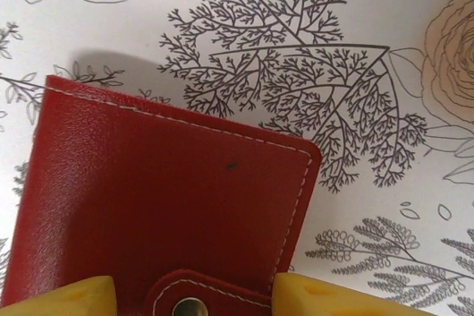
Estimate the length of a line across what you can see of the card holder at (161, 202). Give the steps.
Actual size ≈ 7.3 cm
Opposite edges: (20, 210), (286, 270)
Apparent size = sqrt((286 - 20)^2 + (270 - 210)^2) = 273 px
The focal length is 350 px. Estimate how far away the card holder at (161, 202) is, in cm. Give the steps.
Depth = focal length * actual size / apparent size = 350 * 7.3 / 273 = 9.4 cm
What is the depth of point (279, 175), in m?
0.091
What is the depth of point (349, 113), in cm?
10.1
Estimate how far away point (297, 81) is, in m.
0.100
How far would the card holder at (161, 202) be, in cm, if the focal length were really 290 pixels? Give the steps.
Depth = focal length * actual size / apparent size = 290 * 7.3 / 273 = 7.8 cm
